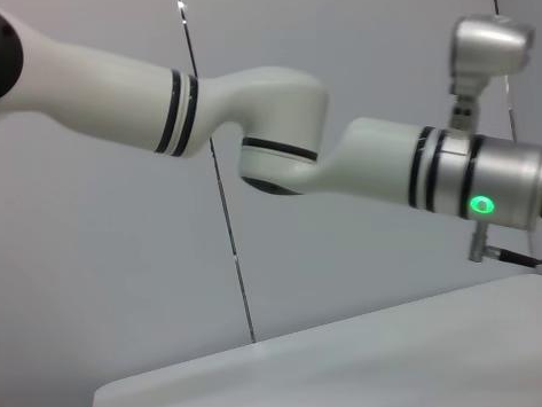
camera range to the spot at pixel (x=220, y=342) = 86.8cm
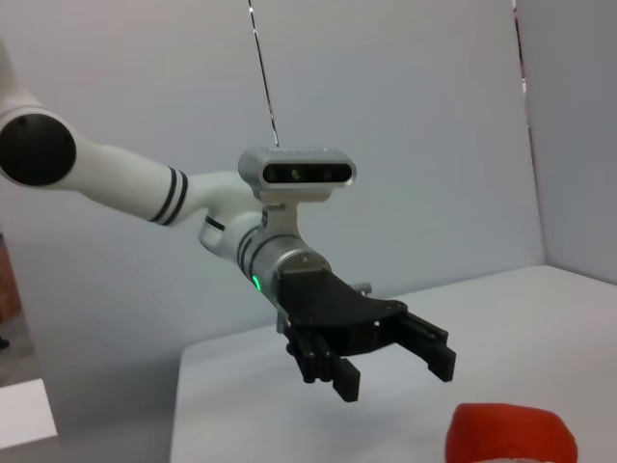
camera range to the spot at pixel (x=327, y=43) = 85.0cm
